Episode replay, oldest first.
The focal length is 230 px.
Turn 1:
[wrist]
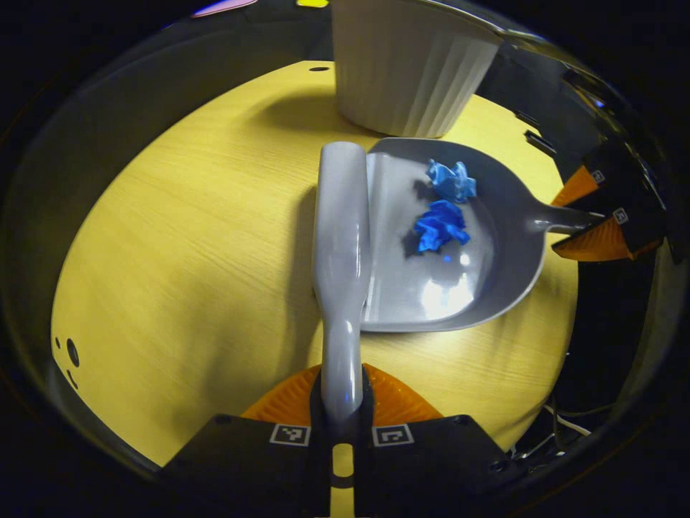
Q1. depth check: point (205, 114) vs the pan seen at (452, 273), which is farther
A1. Point (205, 114).

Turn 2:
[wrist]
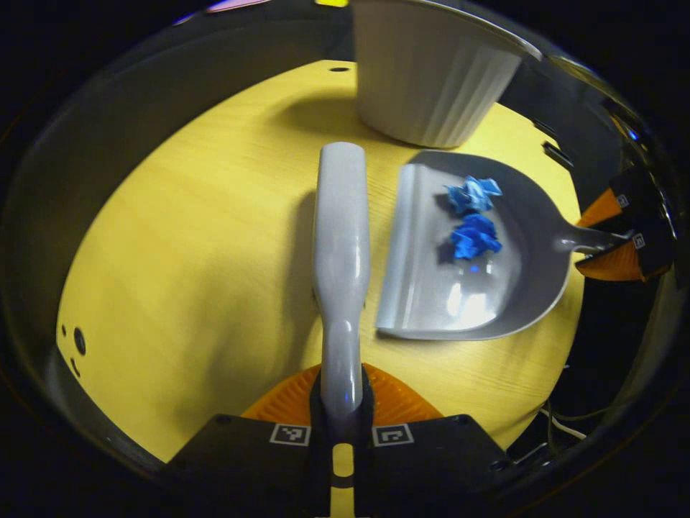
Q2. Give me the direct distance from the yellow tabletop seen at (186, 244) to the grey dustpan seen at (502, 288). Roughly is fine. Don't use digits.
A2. Thirty-five centimetres.

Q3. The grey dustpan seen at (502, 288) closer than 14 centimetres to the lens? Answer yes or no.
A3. No.

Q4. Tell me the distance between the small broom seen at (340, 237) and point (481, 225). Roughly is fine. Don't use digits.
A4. Sixteen centimetres.

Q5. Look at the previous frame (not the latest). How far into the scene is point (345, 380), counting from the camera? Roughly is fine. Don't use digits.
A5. Ten centimetres.

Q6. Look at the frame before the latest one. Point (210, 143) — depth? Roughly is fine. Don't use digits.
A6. Twenty-five centimetres.

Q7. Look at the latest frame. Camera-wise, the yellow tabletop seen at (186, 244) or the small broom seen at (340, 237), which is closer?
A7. The small broom.

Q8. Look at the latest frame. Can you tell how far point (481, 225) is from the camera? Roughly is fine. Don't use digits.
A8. Twenty centimetres.

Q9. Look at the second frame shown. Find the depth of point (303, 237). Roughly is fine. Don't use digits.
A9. Twenty-two centimetres.

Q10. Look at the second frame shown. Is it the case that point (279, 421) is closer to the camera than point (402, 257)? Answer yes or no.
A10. Yes.

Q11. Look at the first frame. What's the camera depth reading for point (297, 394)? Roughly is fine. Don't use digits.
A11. Ten centimetres.

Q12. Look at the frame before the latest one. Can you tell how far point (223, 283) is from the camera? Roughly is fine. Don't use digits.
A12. Eighteen centimetres.

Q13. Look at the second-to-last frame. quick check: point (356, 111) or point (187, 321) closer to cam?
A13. Point (187, 321).

